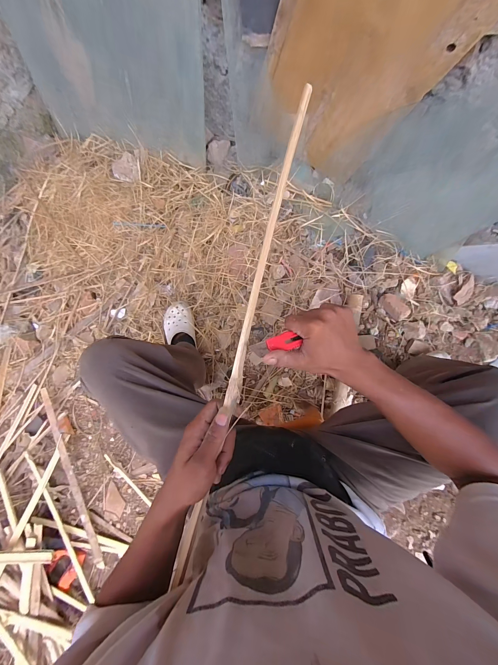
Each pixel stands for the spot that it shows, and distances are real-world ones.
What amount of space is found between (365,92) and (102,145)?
0.956m

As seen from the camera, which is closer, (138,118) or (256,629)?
(256,629)

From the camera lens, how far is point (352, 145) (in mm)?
846

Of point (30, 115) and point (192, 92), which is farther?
point (30, 115)

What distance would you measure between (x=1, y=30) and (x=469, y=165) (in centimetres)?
155.5

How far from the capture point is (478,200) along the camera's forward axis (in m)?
0.730

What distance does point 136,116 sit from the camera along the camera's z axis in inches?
37.23

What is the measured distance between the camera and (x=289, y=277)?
923mm

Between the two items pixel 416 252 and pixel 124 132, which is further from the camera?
pixel 124 132

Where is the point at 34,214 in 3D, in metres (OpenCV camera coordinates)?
(-0.825, -0.452, 1.007)

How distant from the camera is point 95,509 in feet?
2.685

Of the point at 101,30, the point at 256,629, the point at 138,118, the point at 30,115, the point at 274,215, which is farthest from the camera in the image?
the point at 30,115

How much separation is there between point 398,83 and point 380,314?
1.956 ft

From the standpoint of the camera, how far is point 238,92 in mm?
841

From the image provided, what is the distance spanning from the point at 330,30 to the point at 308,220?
1.408ft

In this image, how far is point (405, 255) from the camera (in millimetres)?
877

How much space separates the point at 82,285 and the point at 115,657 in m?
1.001

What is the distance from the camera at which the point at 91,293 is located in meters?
0.960

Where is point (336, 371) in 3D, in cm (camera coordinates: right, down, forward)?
(11.1, 5.0, 33.9)

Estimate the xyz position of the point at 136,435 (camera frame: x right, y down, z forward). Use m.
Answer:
(-0.196, 0.179, 0.453)

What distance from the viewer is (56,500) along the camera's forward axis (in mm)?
842

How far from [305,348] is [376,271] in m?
0.725

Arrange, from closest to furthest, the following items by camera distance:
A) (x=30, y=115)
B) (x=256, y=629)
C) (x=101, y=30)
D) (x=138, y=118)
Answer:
(x=256, y=629), (x=101, y=30), (x=138, y=118), (x=30, y=115)
